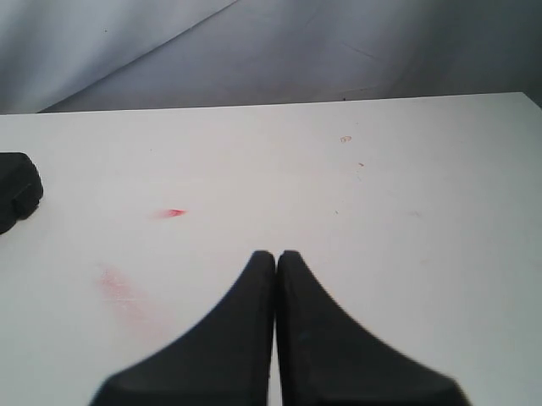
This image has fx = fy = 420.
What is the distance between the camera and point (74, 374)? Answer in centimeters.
30.7 centimeters
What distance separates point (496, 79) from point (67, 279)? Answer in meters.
0.927 meters
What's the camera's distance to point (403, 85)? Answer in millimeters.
947 millimeters
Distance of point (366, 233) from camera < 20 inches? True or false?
true
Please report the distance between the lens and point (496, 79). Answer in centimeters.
92.5 centimeters
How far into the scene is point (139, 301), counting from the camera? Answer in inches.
14.1 inches
